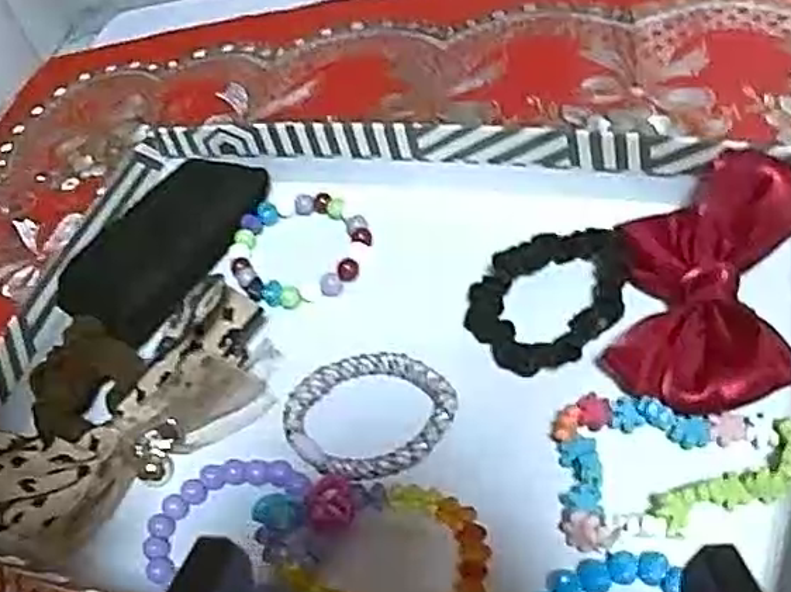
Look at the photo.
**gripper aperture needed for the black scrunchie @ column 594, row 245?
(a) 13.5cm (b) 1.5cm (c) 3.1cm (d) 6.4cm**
d

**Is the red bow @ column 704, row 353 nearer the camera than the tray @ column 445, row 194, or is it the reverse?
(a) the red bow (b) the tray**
a

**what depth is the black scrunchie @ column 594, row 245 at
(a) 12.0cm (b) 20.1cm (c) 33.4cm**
c

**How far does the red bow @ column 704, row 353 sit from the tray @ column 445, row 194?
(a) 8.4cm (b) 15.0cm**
b

